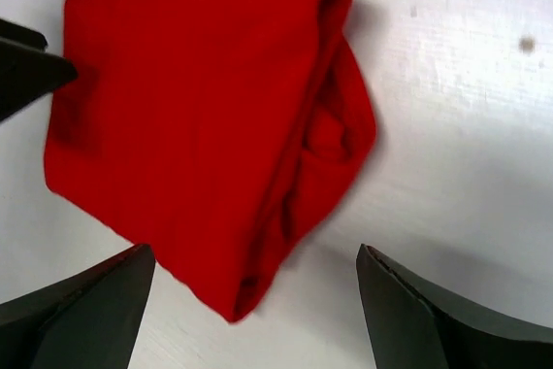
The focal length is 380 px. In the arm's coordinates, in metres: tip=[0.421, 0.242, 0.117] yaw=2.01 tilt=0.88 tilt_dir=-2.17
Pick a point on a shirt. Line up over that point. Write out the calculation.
Shirt: pixel (203, 117)
Spot straight below the gripper: (346, 215)
Offset right in the image ≈ -0.091 m
Offset up in the image ≈ 0.059 m
Image right, in the arm's axes = (cos(yaw), sin(yaw)) = (cos(2.01), sin(2.01)) = (-0.425, 0.905)
Image up, in the arm's axes = (-sin(yaw), cos(yaw)) = (-0.905, -0.425)
Move = offset right × image right + offset up × image up = -0.091 × (-0.425, 0.905) + 0.059 × (-0.905, -0.425) = (-0.015, -0.107) m
Target = tip + move = (0.421, 0.242) + (-0.015, -0.107) = (0.406, 0.135) m
Distance to move = √((-0.015)² + (-0.107)²) = 0.108 m
Lined up before the move (within 0.02 m)? 0.108 ≥ 0.02, so no
